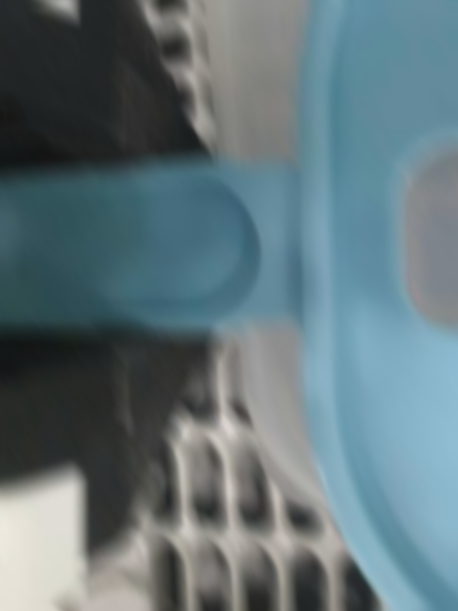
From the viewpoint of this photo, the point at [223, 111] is 11.3 centimetres away.
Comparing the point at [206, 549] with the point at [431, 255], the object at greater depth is the point at [206, 549].
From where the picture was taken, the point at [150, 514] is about 20.9 centimetres away.
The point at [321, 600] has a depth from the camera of 19.5 centimetres.
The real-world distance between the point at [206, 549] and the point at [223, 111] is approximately 13.7 centimetres.
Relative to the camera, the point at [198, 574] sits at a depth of 20.8 centimetres.
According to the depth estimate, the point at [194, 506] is 20.9 centimetres from the camera.
